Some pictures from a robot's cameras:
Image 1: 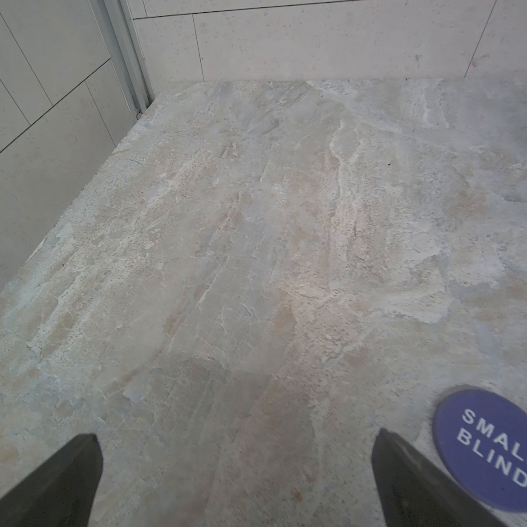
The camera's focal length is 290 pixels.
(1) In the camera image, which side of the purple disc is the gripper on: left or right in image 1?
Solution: left
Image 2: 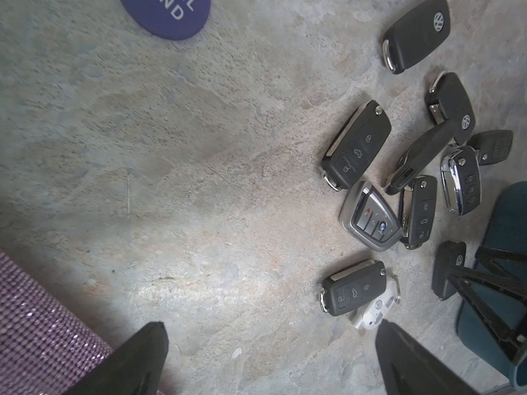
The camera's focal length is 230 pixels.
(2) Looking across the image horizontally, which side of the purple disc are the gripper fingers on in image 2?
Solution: right
